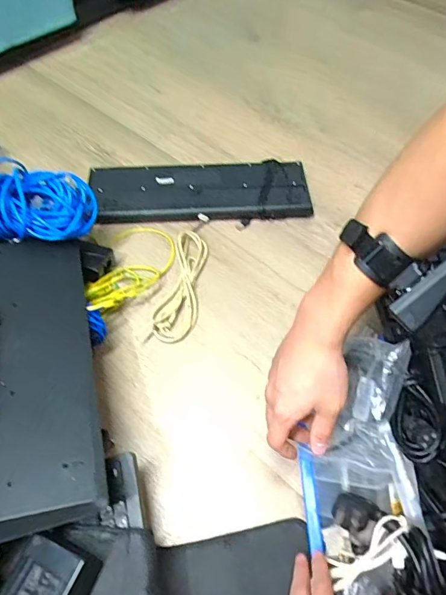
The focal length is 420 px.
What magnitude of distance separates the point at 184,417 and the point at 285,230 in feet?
1.311

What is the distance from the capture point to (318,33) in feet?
3.734

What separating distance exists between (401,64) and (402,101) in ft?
0.577

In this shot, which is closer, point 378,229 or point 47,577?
point 378,229

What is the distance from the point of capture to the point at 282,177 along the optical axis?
834mm

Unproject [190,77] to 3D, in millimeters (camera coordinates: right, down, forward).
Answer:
(-80, -543, 1044)

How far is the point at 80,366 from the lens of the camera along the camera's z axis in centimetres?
53.5

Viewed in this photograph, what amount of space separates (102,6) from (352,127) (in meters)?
0.786

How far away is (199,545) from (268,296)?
0.383 meters

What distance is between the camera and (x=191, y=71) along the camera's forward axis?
1.057 m

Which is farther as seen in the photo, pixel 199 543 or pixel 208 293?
pixel 208 293

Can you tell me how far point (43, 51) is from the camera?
107.8 centimetres

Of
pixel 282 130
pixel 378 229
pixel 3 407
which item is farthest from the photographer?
pixel 282 130

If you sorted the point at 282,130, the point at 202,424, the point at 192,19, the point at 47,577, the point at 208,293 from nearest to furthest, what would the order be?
the point at 47,577, the point at 202,424, the point at 208,293, the point at 282,130, the point at 192,19

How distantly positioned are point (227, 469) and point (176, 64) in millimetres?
965

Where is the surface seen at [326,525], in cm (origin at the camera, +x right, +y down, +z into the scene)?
(11.6, 25.4, 47.2)

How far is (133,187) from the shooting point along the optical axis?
823 mm

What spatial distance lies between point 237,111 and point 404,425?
782 mm

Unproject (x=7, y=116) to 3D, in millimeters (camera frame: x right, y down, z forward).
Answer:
(-488, -409, 956)

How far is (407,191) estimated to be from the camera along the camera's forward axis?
0.334m

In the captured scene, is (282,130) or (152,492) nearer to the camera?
(152,492)

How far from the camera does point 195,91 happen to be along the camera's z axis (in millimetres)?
1004

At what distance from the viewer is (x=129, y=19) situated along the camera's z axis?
118.3 cm
